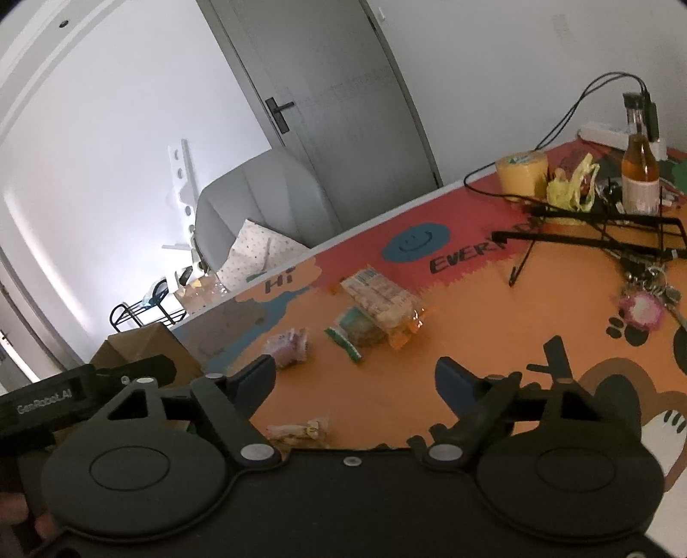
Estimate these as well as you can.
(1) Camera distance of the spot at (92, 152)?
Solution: About 1468 millimeters.
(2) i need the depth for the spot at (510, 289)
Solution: About 282 millimeters.
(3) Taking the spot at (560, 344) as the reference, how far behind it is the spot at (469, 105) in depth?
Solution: About 928 millimeters.
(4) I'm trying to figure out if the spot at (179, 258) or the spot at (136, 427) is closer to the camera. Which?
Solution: The spot at (136, 427).
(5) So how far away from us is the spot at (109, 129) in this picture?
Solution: About 1436 millimeters.
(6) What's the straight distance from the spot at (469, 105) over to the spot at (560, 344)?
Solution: About 1265 millimeters.
